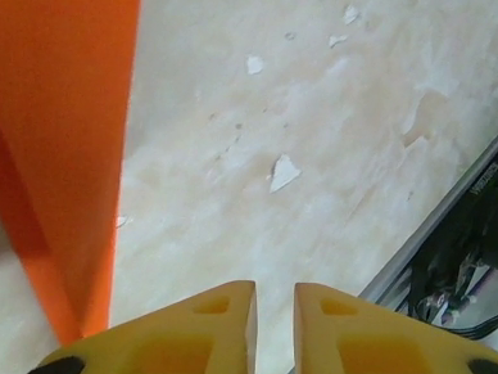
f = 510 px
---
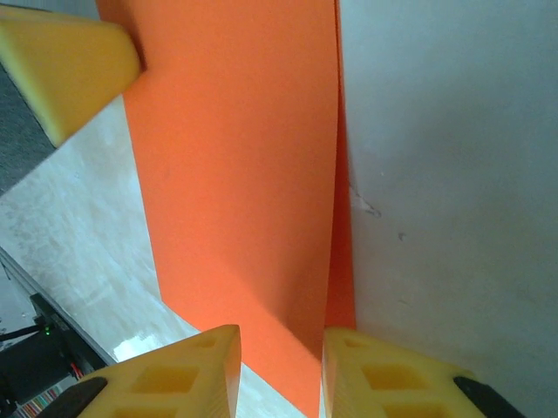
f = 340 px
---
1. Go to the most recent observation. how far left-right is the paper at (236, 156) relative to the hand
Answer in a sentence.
That's 1.3 centimetres left.
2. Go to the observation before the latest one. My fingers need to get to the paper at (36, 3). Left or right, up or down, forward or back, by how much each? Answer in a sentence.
Move the gripper 4.2 centimetres left, 5.2 centimetres up and 1.9 centimetres forward.
